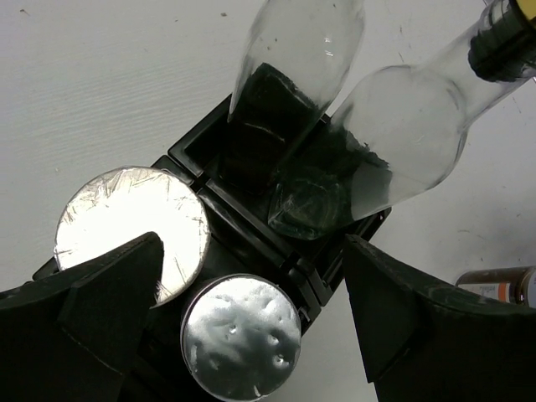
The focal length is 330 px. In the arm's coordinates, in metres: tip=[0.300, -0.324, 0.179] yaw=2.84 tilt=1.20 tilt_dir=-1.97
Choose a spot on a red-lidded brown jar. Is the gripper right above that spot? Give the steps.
Red-lidded brown jar: pixel (508, 285)
Going straight down, the gripper lands at: (216, 272)
Offset right in the picture: about 0.253 m
Offset up in the picture: about -0.010 m
Picture right, in the arm's axes = (cos(yaw), sin(yaw)) = (cos(2.84), sin(2.84)) = (-0.955, 0.297)
Picture up, in the arm's axes = (-sin(yaw), cos(yaw)) = (-0.297, -0.955)
Move = offset right * picture right + offset up * picture up = 0.253 * (-0.955, 0.297) + (-0.010) * (-0.297, -0.955) = (-0.239, 0.085) m
Goal = tip + move = (0.300, -0.324) + (-0.239, 0.085) = (0.061, -0.239) m
Distance to move = sqrt((-0.239)^2 + 0.085^2) = 0.254 m
Lined up (within 0.02 m)? 0.254 >= 0.02, so no
